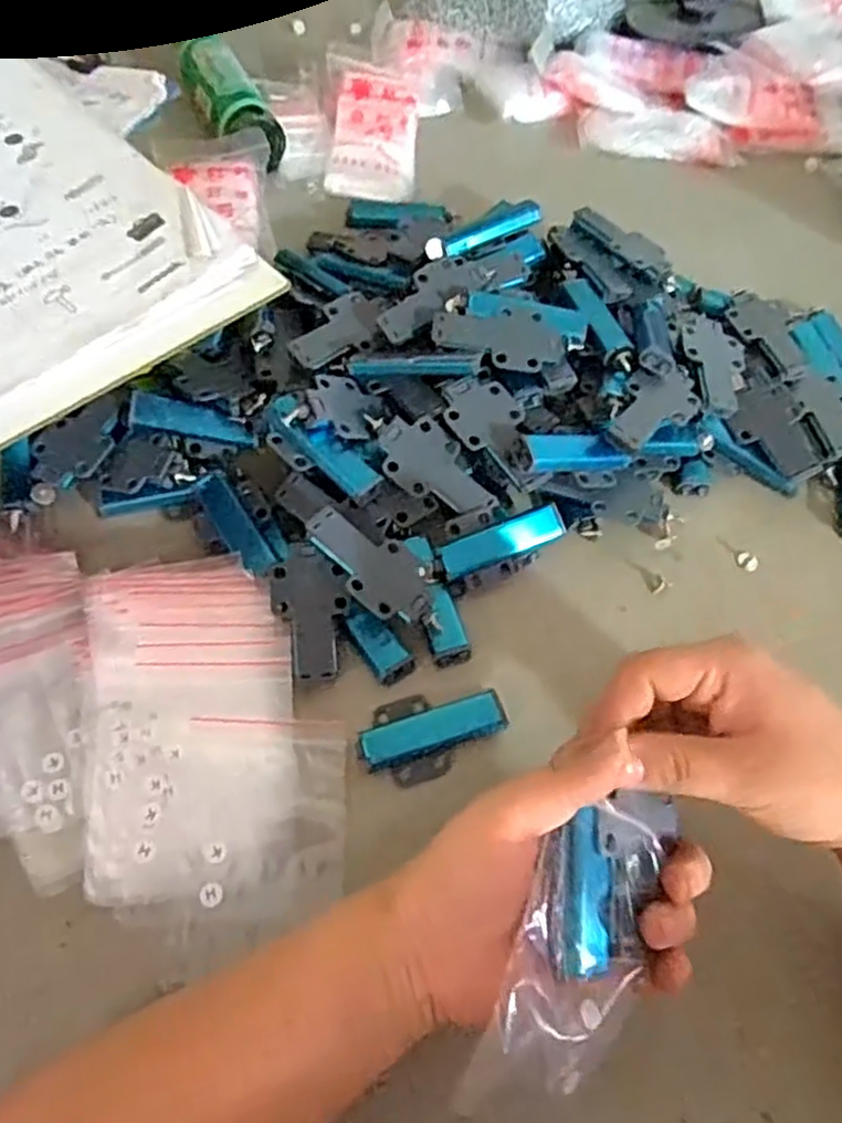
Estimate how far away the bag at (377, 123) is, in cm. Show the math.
Opposite edges: (385, 68), (366, 200)
Real span ≈ 10.9 cm
Span in the image = √((385 - 366)² + (200 - 68)²) = 133 px
Focal length ≈ 740 px
Distance = focal length × real span / span in the image = 740 × 10.9 / 133 = 60.6 cm
